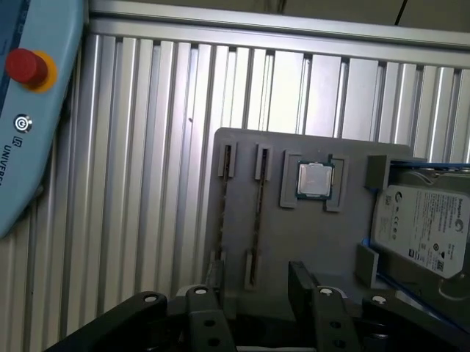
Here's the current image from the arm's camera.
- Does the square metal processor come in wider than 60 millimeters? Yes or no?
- no
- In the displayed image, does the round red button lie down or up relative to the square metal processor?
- up
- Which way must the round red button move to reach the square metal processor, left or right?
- right
